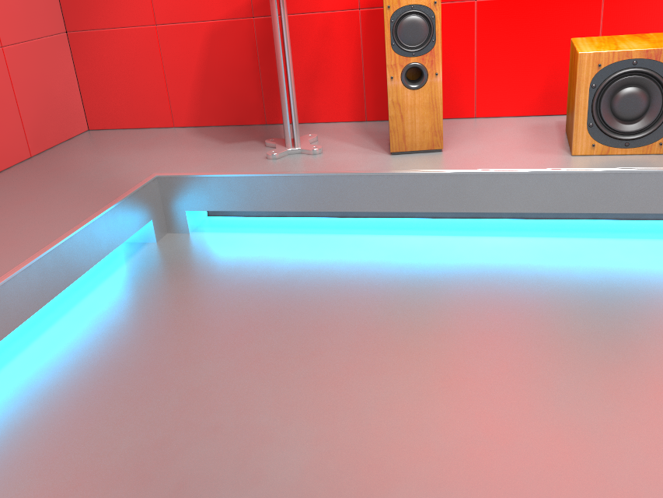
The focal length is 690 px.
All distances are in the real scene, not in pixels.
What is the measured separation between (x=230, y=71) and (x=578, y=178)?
174cm

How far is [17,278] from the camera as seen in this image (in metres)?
1.95

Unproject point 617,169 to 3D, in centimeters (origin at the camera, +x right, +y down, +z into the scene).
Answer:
(95, -26, 233)

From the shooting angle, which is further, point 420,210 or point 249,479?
point 420,210

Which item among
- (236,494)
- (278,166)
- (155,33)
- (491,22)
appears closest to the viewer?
(236,494)

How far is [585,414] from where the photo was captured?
1.57 meters

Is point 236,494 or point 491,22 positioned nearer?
point 236,494

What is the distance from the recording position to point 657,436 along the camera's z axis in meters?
1.49

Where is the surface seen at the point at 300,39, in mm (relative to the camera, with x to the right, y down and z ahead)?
(-144, -962, 3178)

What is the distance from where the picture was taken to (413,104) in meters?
2.63

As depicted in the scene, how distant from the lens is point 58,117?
11.1 ft

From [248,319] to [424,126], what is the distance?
42.2 inches

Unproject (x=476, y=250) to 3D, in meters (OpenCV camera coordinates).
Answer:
(0.51, 0.00, 2.44)

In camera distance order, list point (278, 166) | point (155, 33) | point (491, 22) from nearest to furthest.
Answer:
point (278, 166) < point (491, 22) < point (155, 33)

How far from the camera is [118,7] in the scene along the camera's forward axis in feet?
10.9

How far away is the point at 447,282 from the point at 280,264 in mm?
603

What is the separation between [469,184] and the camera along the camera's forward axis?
96.7 inches

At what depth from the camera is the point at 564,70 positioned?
9.76ft

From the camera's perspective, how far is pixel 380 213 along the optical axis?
2796 millimetres

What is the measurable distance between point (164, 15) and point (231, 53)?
1.21 feet

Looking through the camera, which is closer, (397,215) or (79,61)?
(397,215)

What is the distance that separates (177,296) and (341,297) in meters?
0.56

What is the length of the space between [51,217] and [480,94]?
188cm
